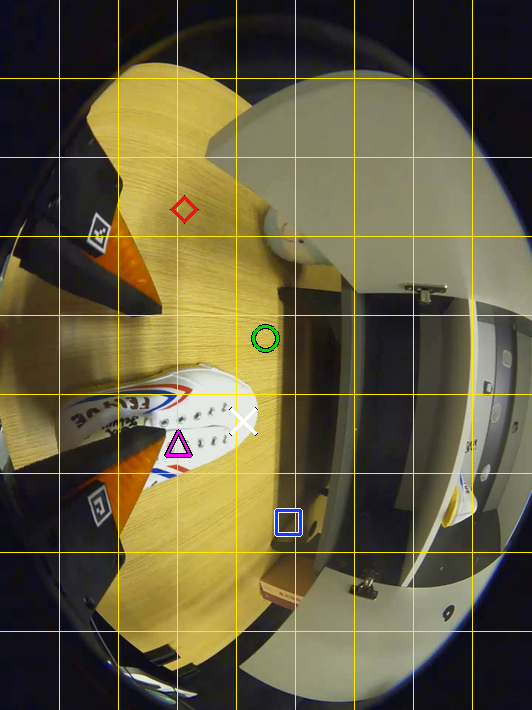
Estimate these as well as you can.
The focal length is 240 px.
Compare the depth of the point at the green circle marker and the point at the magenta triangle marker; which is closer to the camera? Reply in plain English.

Depth-wise, of the point at the green circle marker and the point at the magenta triangle marker, the nearer is the point at the magenta triangle marker.

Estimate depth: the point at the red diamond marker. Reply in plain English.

The depth of the point at the red diamond marker is 21 centimeters.

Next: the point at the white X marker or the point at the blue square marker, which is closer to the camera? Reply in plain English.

Of the point at the blue square marker and the point at the white X marker, the one nearer the lens is the point at the white X marker.

